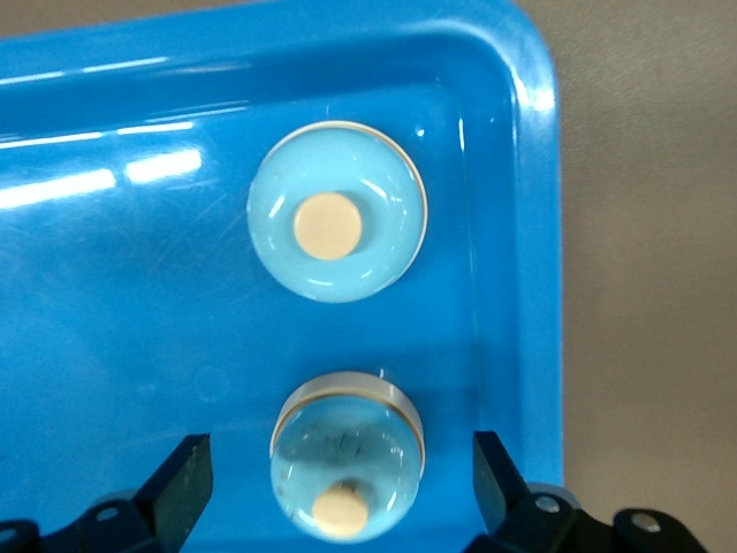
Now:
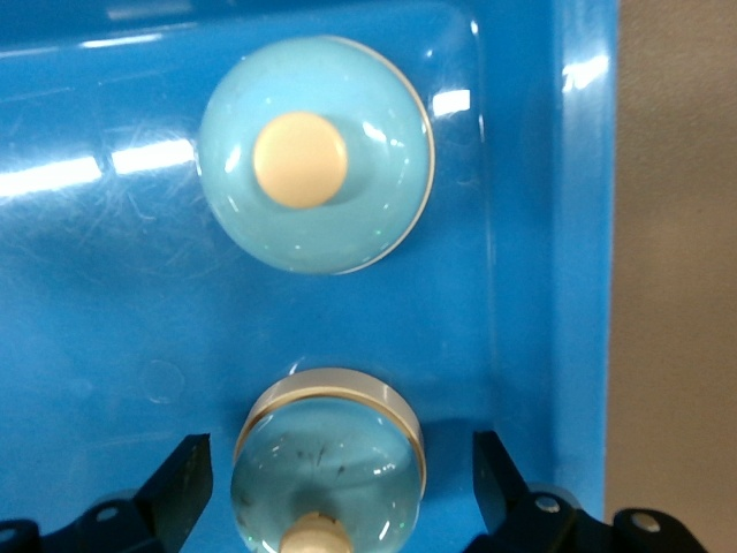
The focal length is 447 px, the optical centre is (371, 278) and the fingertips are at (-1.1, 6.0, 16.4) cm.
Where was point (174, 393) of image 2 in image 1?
[221, 393]
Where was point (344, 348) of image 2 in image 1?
[358, 355]
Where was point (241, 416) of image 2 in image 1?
[275, 411]
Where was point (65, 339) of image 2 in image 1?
[135, 351]
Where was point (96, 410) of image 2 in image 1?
[158, 408]
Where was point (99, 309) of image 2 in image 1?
[162, 327]
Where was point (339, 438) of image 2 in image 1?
[355, 427]
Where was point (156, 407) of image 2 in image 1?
[206, 405]
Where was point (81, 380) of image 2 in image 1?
[146, 384]
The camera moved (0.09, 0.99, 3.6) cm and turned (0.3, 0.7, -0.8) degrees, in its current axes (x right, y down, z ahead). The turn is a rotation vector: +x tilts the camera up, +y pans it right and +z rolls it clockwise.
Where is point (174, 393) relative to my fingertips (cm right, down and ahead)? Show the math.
In image 1: (221, 393)
Lens distortion: small
Without the rotation = (221, 393) rotated by (-0.3, -0.7, 0.8) degrees = (213, 394)
Shift in x = 213 - 174 = 39 px
Pixels from centre = 213 - 371 = -158 px
Depth = (focal length · move right - pixels from centre · move ahead) / shift = (447 · 0.09 - (-158) · 3.6) / 39 = (40.23 - (-568.8)) / 39 = 609.03 / 39 = 15.6 cm
Right of the camera = (x - centre x) · depth / focal length = (174 - 371) · 15.6 / 447 = -6.9 cm
Down from the camera = (y - centre y) · depth / focal length = (393 - 278) · 15.6 / 447 = 4.0 cm
Offset = (right, down, depth) - fingertips = (-6.9, 4.0, 15.6) - (-1.1, 6.0, 16.4) = (-5.8, -2.0, -0.8) cm
Between the fingers? no
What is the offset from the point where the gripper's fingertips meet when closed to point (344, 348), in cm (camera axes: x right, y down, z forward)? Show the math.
In image 1: (358, 355)
Lens distortion: small
Without the rotation = (358, 355) rotated by (-0.3, -0.7, 0.8) degrees = (351, 357)
Shift in y = 357 - 348 = 9 px, too small to triangulate
Depth ≈ 14.8 cm
Right of the camera = (x - centre x) · depth / focal length = (344 - 371) · 14.8 / 447 = -0.9 cm
Down from the camera = (y - centre y) · depth / focal length = (348 - 278) · 14.8 / 447 = 2.3 cm
Offset = (right, down, depth) - fingertips = (-0.9, 2.3, 14.8) - (-1.1, 6.0, 16.4) = (0.2, -3.7, -1.6) cm
Between the fingers? no
